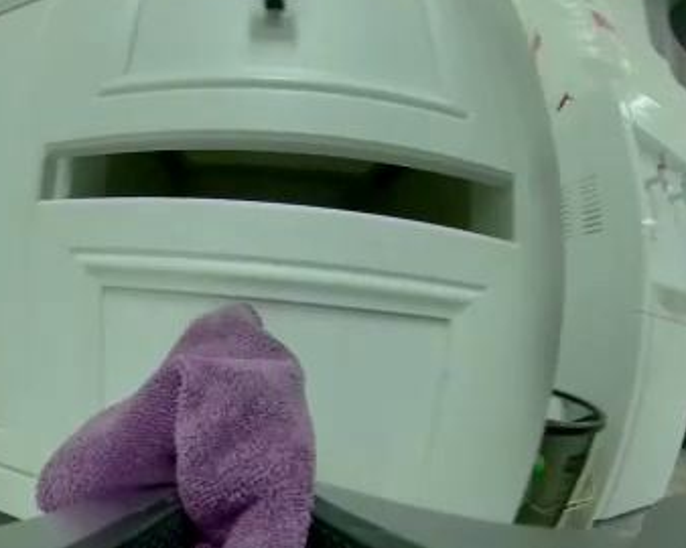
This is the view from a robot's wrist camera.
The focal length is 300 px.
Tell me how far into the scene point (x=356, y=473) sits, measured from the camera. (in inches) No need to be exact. 6 inches.
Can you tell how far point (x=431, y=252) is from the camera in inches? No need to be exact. 7 inches.
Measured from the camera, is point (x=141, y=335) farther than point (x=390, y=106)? Nope.
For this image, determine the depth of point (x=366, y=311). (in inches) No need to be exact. 7 inches.
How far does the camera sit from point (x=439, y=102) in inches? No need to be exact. 8 inches.
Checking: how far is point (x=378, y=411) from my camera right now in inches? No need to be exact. 7 inches.
